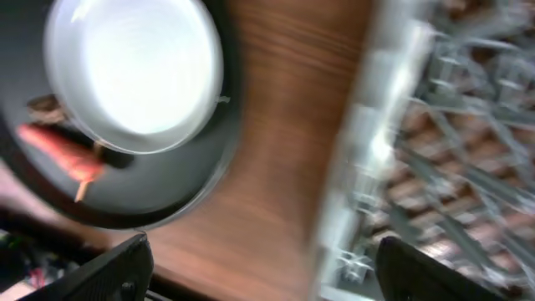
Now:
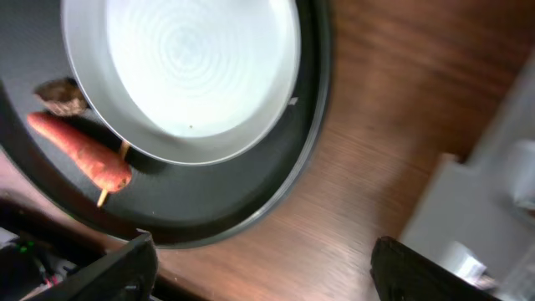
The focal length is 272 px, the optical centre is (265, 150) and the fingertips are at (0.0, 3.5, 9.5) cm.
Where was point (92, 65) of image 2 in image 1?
[68, 82]
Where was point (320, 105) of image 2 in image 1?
[241, 99]
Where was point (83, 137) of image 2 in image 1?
[62, 139]
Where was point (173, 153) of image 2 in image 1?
[136, 146]
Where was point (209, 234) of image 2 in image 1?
[166, 215]
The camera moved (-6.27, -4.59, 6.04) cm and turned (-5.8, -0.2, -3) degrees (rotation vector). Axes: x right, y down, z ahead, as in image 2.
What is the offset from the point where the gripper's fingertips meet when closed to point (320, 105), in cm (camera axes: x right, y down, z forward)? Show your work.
In image 1: (241, 99)
Lens distortion: small
With the camera's turn undone = (241, 99) rotated by (5.8, 0.2, 3) degrees = (245, 69)
Shift in x = 245 - 320 = -75 px
Pixels from centre = 245 - 265 = -20 px
Depth = (focal length · move right - pixels from centre · move ahead) / shift = (272 · (-6.27) - (-20) · 6.04) / (-75) = (-1705.44 - (-120.8)) / (-75) = -1584.64 / (-75) = 21.1 cm
Right of the camera = (x - centre x) · depth / focal length = (320 - 265) · 21.1 / 272 = 4.3 cm
Down from the camera = (y - centre y) · depth / focal length = (105 - 150) · 21.1 / 272 = -3.5 cm
From the fingertips = (right, down, depth) - fingertips = (4.3, -3.5, 21.1) - (0.0, 3.5, 9.5) = (4.3, -7.0, 11.6) cm
Would the fingertips close on that exact spot? no
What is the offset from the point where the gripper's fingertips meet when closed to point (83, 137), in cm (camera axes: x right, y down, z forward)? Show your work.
In image 1: (62, 139)
Lens distortion: small
With the camera's turn undone = (62, 139) rotated by (5.8, 0.2, 3) degrees = (63, 101)
Shift in y = 101 - 137 = -36 px
Pixels from centre = 101 - 150 = -49 px
Depth = (focal length · move down - pixels from centre · move ahead) / shift = (272 · (-4.59) - (-49) · 6.04) / (-36) = (-1248.48 - (-295.96)) / (-36) = -952.52 / (-36) = 26.5 cm
Right of the camera ≈ -17.9 cm
Down from the camera ≈ -1.3 cm
From the fingertips = (right, down, depth) - fingertips = (-17.9, -1.3, 26.5) - (0.0, 3.5, 9.5) = (-17.9, -4.8, 17.0) cm
Would the fingertips close on that exact spot? no
